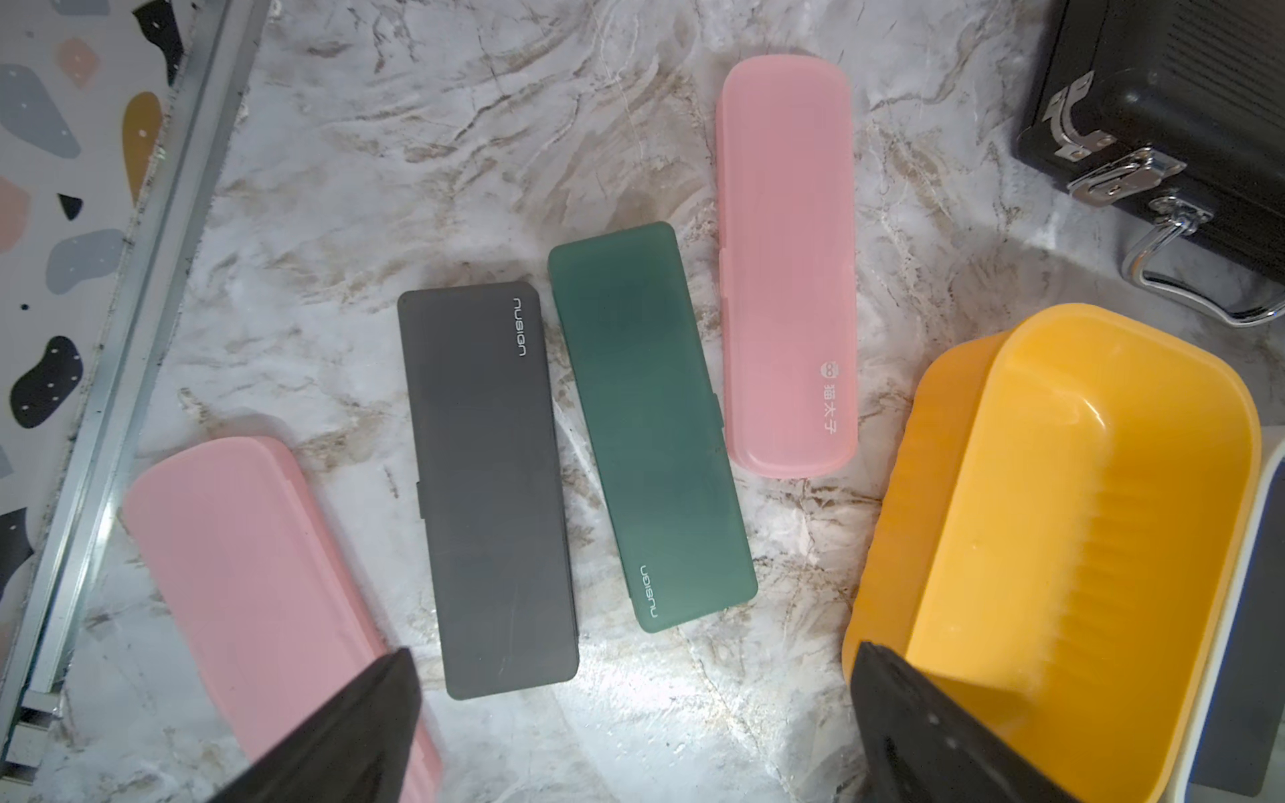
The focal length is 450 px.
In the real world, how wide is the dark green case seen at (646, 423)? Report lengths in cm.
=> Around 7.2 cm
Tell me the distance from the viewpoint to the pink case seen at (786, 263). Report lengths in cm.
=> Around 25.1 cm
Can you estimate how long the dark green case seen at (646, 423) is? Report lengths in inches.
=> Around 7.7 in
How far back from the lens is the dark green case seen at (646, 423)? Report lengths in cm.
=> Around 23.7 cm
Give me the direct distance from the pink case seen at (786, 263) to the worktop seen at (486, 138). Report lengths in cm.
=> Around 17.7 cm
